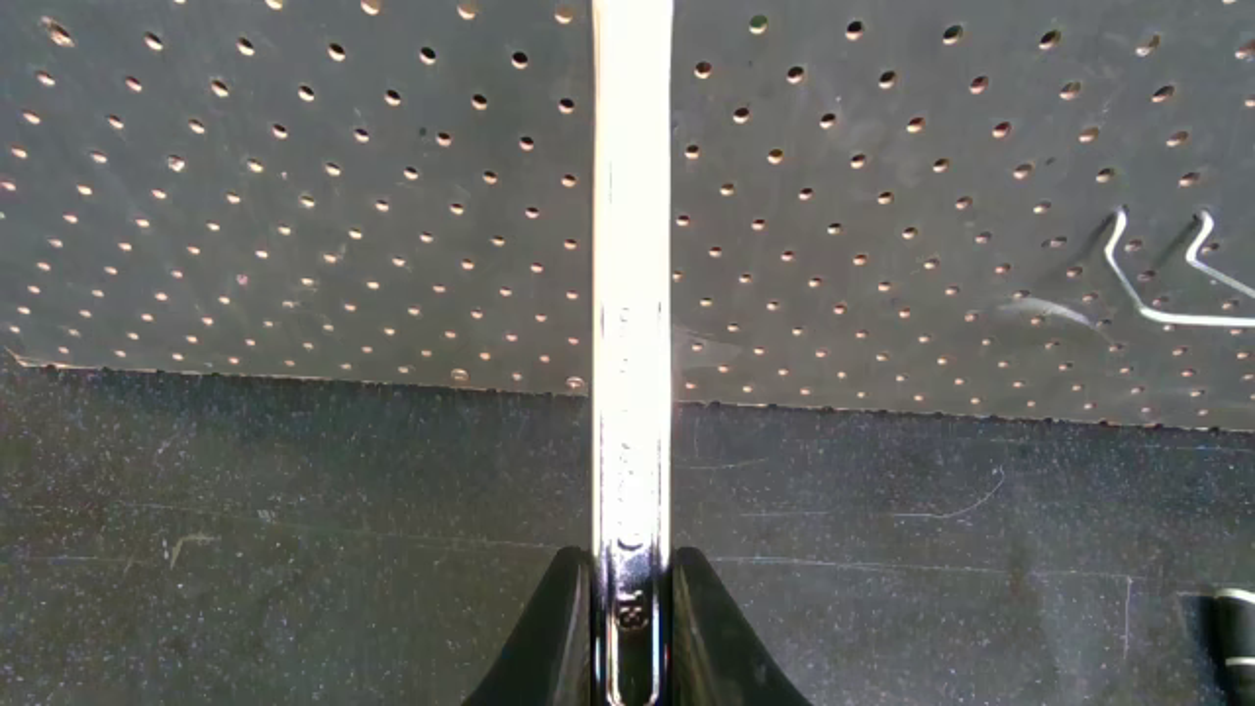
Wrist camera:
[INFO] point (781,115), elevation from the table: 14.2 centimeters
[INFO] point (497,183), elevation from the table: 11.3 centimeters
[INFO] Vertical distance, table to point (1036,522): 0.0 centimeters
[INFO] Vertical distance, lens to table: 26.8 centimeters
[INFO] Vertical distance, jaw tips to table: 16.7 centimeters
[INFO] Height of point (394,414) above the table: 0.0 centimeters
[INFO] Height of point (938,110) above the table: 14.6 centimeters
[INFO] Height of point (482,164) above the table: 12.0 centimeters
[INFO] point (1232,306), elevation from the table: 7.7 centimeters
